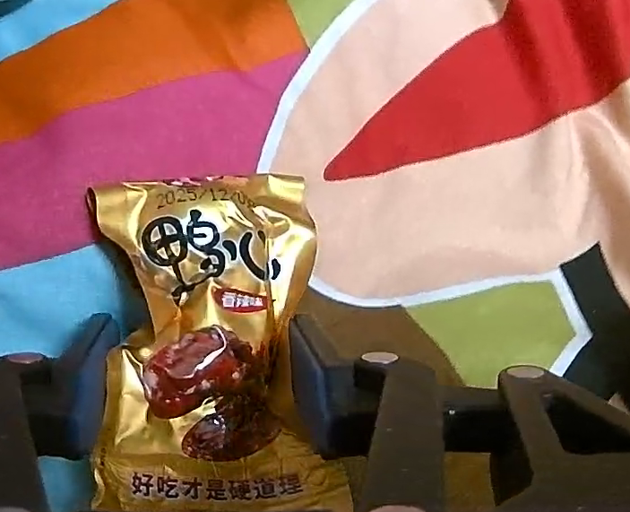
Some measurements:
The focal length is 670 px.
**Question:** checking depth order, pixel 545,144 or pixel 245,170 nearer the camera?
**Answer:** pixel 245,170

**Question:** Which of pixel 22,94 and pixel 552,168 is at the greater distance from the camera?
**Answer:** pixel 552,168

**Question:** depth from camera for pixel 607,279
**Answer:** 20.5 cm

